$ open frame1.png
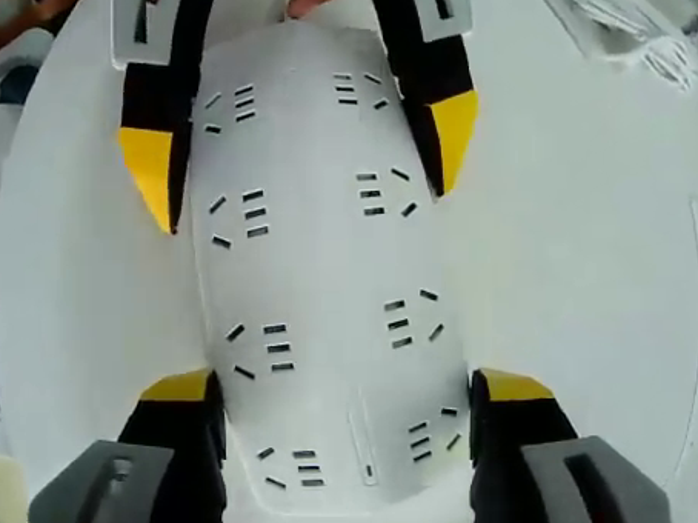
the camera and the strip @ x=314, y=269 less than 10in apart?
yes
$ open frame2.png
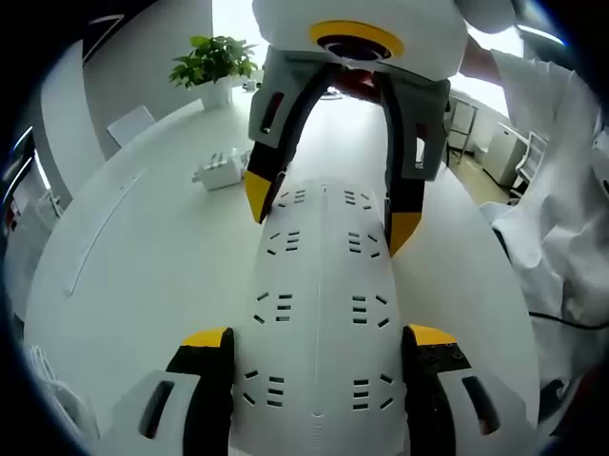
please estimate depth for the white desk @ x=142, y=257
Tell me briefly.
It's roughly 6.1in from the lens.
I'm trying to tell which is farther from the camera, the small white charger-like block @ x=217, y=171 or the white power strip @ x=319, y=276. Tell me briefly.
It's the small white charger-like block.
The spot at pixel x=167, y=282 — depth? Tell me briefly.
Its depth is about 5.5in.
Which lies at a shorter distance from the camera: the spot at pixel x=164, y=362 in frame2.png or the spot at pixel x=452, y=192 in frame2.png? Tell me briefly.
I'd say the spot at pixel x=164, y=362 in frame2.png.
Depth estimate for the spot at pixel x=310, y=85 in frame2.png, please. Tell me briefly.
The depth is 3.2in.
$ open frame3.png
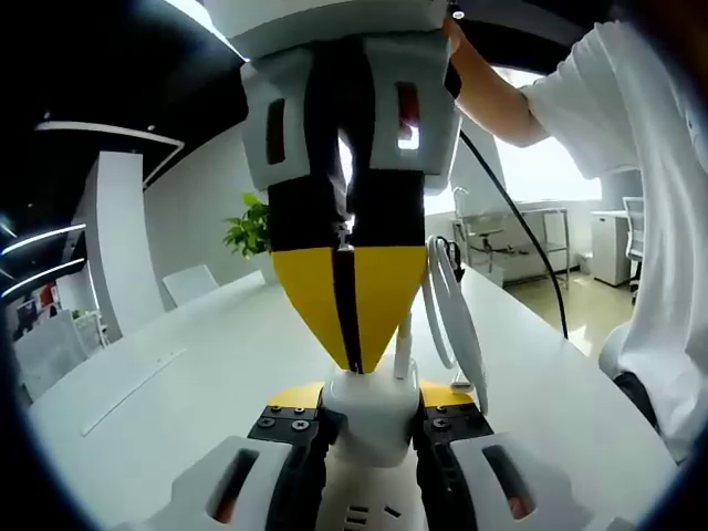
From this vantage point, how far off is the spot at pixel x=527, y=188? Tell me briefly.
The depth is 74.6in.
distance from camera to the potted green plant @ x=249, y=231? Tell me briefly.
The potted green plant @ x=249, y=231 sits about 30.0in away.
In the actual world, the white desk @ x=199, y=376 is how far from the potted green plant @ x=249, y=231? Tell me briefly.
25.0in
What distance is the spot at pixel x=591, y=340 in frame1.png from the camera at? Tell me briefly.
Maybe 5.7in.
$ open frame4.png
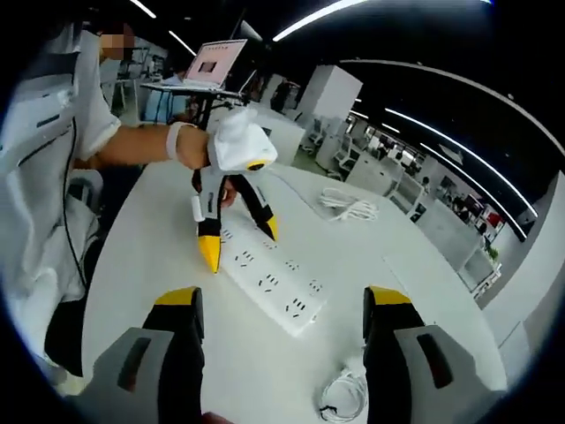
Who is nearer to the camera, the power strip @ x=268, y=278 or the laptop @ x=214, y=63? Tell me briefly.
Going with the power strip.
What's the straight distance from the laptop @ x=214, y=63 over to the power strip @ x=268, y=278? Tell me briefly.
Approximately 33.2in.
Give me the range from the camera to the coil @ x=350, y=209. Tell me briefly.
It's about 20.6in away.
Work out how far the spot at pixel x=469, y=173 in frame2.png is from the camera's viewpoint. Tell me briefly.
64.6in or so.
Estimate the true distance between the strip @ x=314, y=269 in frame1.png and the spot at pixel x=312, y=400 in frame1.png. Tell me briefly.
I'd say 1.7in.
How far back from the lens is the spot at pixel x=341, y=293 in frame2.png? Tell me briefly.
About 4.1in from the camera.
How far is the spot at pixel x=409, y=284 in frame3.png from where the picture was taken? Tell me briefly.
2.7in from the camera.
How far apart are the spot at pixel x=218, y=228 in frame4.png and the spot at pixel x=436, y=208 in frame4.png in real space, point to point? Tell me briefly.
They're about 50.8in apart.
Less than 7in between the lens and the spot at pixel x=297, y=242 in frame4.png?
no
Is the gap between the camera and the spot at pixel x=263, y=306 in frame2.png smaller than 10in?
yes
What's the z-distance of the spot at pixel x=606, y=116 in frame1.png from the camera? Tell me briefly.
Approximately 6.7in.
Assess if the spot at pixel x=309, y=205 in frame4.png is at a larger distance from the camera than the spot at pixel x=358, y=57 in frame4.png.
no
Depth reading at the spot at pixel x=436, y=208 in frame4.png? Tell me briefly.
36.2in, roughly.
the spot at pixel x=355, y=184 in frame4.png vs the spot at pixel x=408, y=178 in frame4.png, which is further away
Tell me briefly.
The spot at pixel x=355, y=184 in frame4.png is deeper.
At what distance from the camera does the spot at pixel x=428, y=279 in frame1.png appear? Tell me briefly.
Close to 4.4in.
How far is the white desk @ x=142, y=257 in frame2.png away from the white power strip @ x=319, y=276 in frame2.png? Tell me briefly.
I'd say 7.6in.
